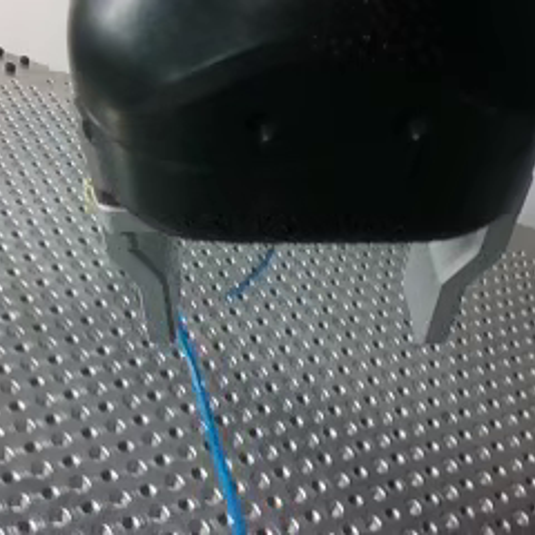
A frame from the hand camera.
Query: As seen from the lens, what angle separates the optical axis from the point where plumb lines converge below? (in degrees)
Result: 58°
